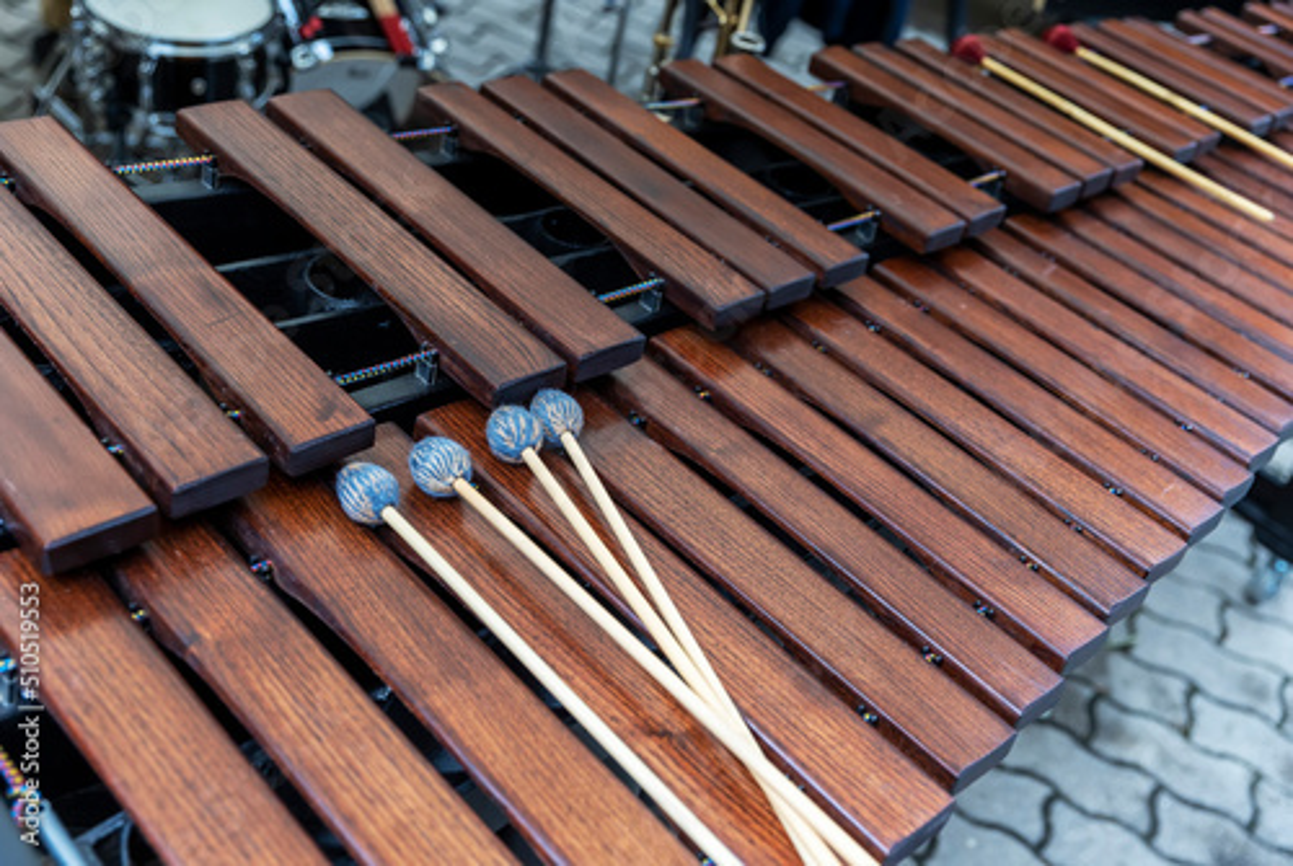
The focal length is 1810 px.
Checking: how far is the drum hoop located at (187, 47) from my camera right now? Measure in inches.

About 134.8 in

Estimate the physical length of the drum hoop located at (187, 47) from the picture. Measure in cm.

About 35.0 cm

